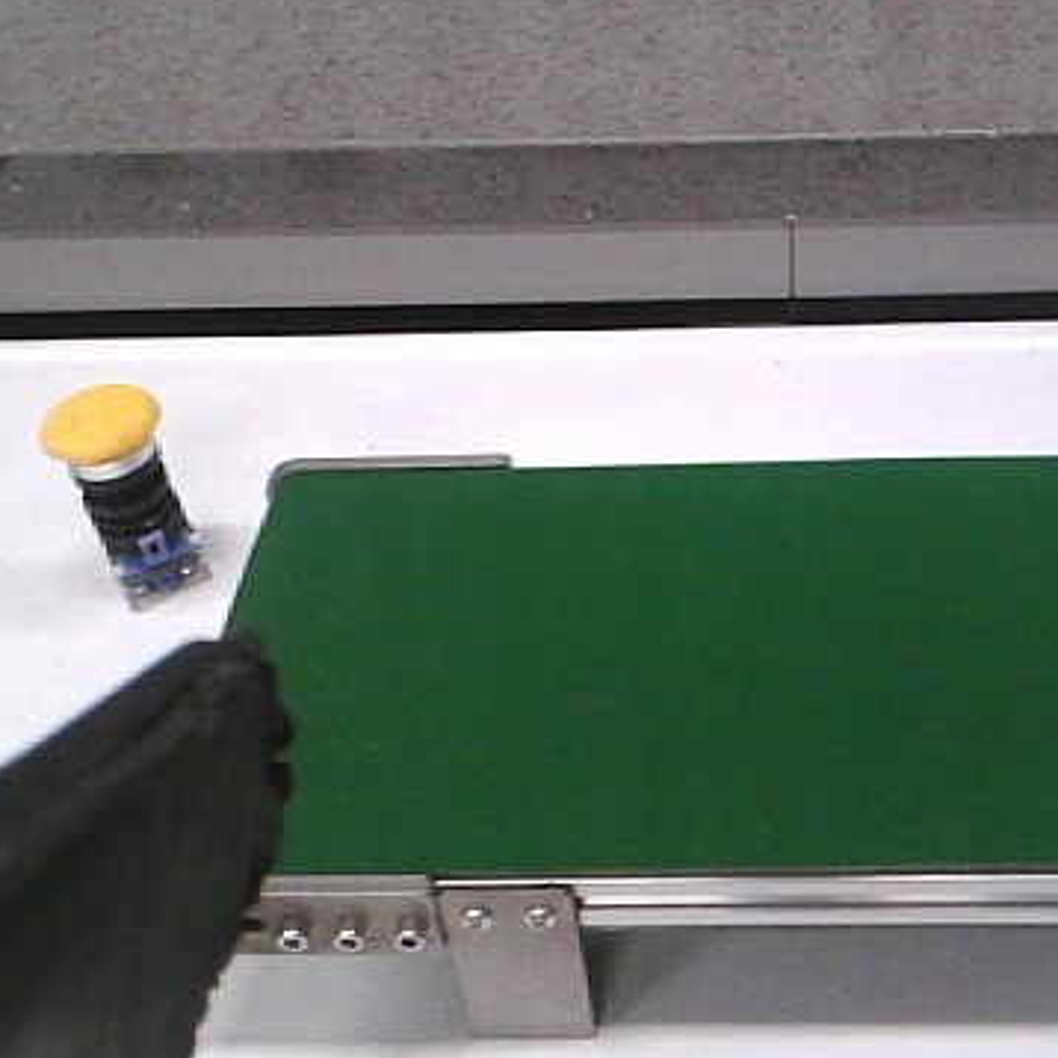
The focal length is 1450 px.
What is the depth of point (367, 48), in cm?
65.1
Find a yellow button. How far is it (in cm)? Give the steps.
Position in the image: (104, 424)
Opposite edges: (42, 425), (155, 425)
Apparent size = 155 - 42 = 113 px
True size: about 3.6 cm
Depth = focal length * true size / apparent size = 1450 * 3.6 / 113 = 46.2 cm
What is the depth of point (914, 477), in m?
0.46
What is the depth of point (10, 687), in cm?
49.3
